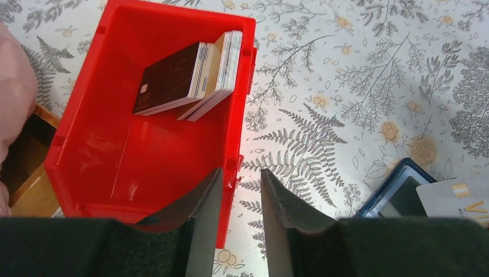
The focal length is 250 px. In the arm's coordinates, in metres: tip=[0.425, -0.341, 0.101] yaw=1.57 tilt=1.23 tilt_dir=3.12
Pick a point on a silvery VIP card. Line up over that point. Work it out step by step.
Silvery VIP card: at (454, 198)
Going straight down, the gripper lands at: (240, 178)
Gap right in the picture ~ 0.163 m
Gap up in the picture ~ -0.010 m
Picture right, in the arm's axes = (cos(yaw), sin(yaw)) = (cos(1.57), sin(1.57)) = (0.001, 1.000)
Picture up, in the arm's axes = (-sin(yaw), cos(yaw)) = (-1.000, 0.001)
Move = gap right * picture right + gap up * picture up = 0.163 * (0.001, 1.000) + (-0.010) * (-1.000, 0.001) = (0.010, 0.163) m
Goal = tip + move = (0.425, -0.341) + (0.010, 0.163) = (0.435, -0.178) m
Distance to move = sqrt(0.010**2 + 0.163**2) = 0.163 m
Lined up before moving (within 0.02 m)? 0.163 >= 0.02, so no
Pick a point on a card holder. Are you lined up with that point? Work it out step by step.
Card holder: at (394, 202)
Going straight down, the gripper lands at: (240, 178)
Gap right in the picture ~ 0.148 m
Gap up in the picture ~ -0.007 m
Picture right, in the arm's axes = (cos(yaw), sin(yaw)) = (cos(1.57), sin(1.57)) = (0.001, 1.000)
Picture up, in the arm's axes = (-sin(yaw), cos(yaw)) = (-1.000, 0.001)
Move = gap right * picture right + gap up * picture up = 0.148 * (0.001, 1.000) + (-0.007) * (-1.000, 0.001) = (0.007, 0.148) m
Goal = tip + move = (0.425, -0.341) + (0.007, 0.148) = (0.432, -0.193) m
Distance to move = sqrt(0.007**2 + 0.148**2) = 0.148 m
Lined up (within 0.02 m)? 0.148 >= 0.02, so no
